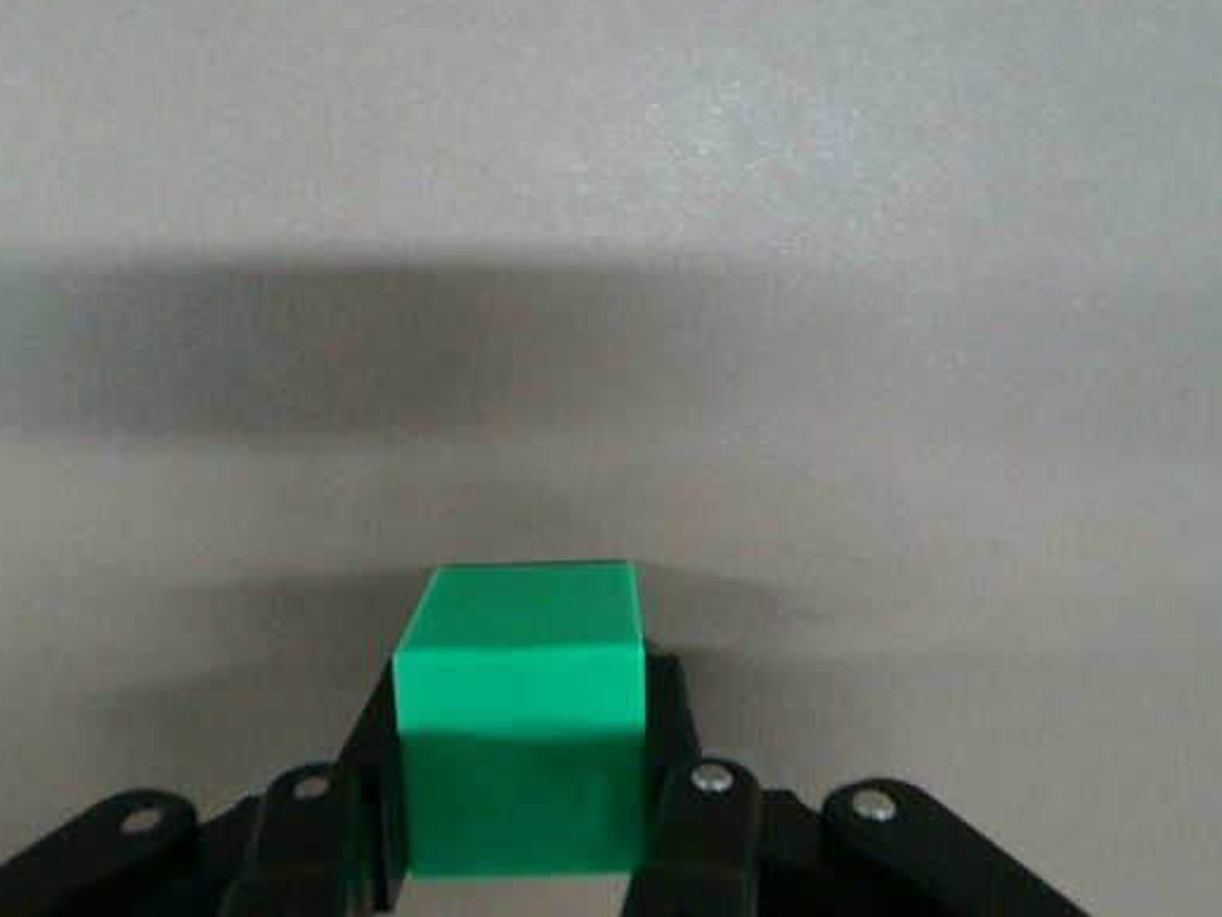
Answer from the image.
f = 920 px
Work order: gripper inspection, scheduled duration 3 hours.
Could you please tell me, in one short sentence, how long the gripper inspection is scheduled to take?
The gripper inspection is scheduled to take 3 hours.
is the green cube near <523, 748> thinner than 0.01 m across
No.
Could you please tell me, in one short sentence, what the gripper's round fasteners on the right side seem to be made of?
They seem to be made of shiny metal.
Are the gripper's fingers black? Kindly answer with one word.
Yes
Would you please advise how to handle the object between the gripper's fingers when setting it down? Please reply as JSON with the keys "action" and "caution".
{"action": "Lower it gently until it rests flat on the surface, then open the fingers slowly", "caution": "Avoid dropping it or squeezing it too hard"}
